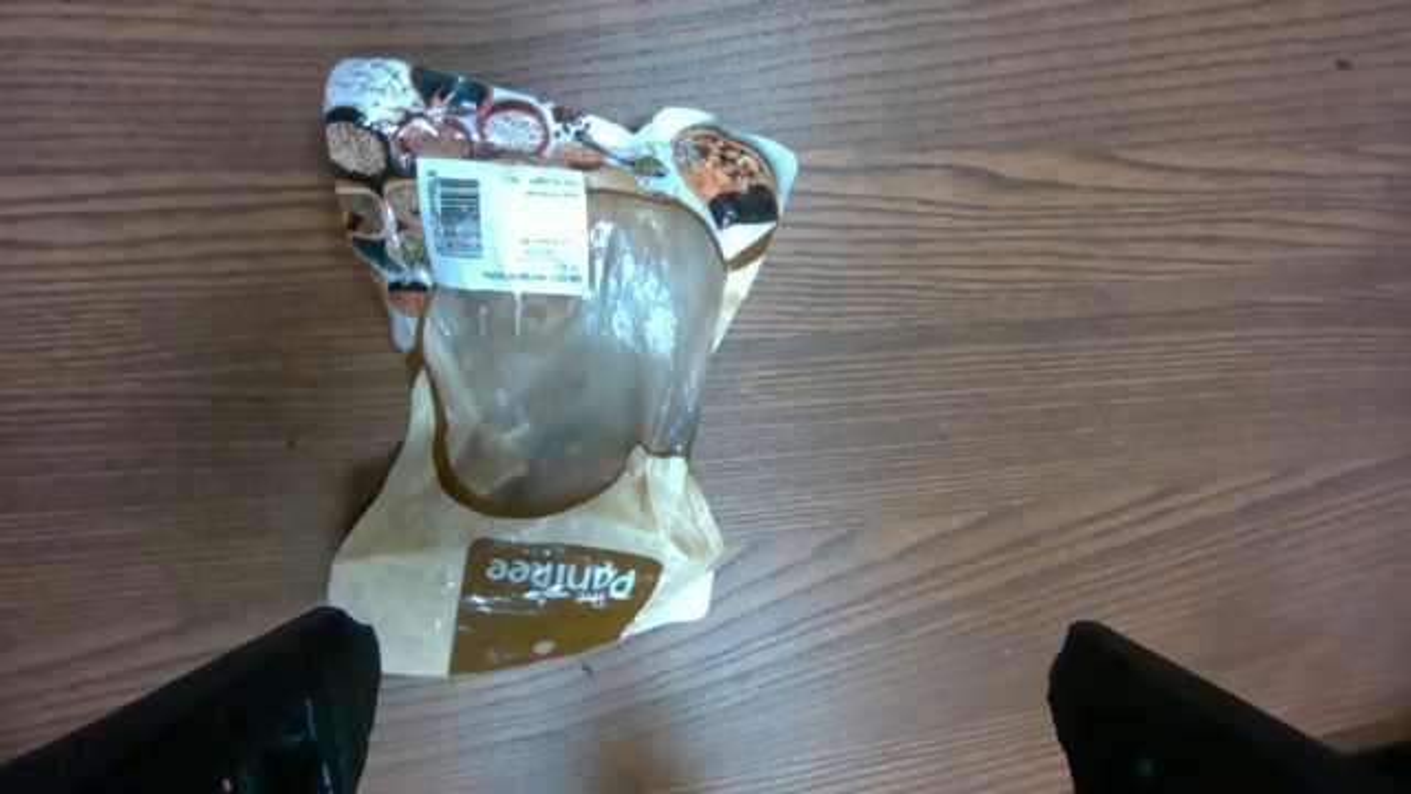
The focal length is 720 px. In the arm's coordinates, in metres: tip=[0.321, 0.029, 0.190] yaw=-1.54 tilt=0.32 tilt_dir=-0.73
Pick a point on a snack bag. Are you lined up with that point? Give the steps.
Snack bag: pixel (561, 234)
Going straight down, the gripper lands at: (604, 396)
Gap right in the image ≈ -0.013 m
Gap up in the image ≈ 0.053 m
Image right, in the arm's axes = (cos(yaw), sin(yaw)) = (cos(-1.54), sin(-1.54)) = (0.031, -1.000)
Image up, in the arm's axes = (-sin(yaw), cos(yaw)) = (1.000, 0.031)
Move = gap right × image right + gap up × image up = -0.013 × (0.031, -1.000) + 0.053 × (1.000, 0.031) = (0.053, 0.015) m
Target = tip + move = (0.321, 0.029) + (0.053, 0.015) = (0.374, 0.044) m
Length of the move = √(0.053² + 0.015²) = 0.055 m
Lined up (within 0.02 m)? 0.055 ≥ 0.02, so no
